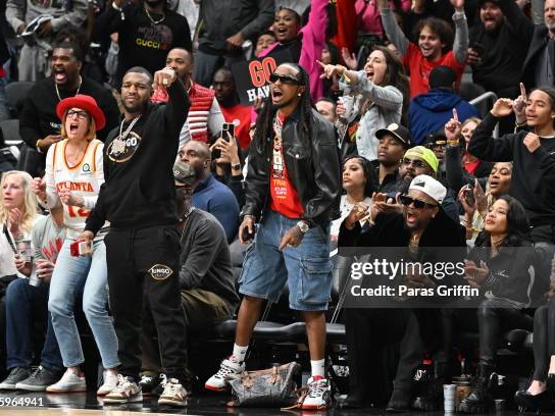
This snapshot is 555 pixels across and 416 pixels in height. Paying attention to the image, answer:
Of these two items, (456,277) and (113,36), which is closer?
(456,277)

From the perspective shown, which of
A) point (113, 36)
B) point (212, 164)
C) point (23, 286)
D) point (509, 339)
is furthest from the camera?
point (113, 36)

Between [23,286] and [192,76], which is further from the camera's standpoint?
[192,76]

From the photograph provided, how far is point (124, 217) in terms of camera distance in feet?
60.4

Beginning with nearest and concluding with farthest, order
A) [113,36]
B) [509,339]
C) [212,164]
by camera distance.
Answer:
[509,339] < [212,164] < [113,36]

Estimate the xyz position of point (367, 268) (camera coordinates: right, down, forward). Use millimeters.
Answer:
(603, 406, 18765)

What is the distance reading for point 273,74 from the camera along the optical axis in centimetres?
1844

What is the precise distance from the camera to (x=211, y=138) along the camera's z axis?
2480 centimetres

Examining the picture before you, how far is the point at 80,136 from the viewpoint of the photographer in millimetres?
20065

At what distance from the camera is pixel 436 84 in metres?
24.5

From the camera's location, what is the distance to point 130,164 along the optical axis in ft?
60.7

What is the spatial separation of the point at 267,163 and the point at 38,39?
37.0ft

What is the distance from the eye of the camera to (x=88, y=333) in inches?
828

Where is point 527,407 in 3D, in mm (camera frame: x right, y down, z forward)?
(1548, 1233, 17357)

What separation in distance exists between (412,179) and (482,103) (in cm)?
719

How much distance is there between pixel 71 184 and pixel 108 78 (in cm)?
1172

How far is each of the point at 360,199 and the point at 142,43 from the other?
8.04 m

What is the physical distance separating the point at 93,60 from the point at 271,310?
10.3 m

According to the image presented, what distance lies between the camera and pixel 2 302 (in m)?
21.7

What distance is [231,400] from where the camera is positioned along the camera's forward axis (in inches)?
749

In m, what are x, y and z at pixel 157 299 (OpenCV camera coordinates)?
(-0.78, 0.59, 18.24)

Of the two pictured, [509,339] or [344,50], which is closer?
[509,339]

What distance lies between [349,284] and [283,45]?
7.97 meters
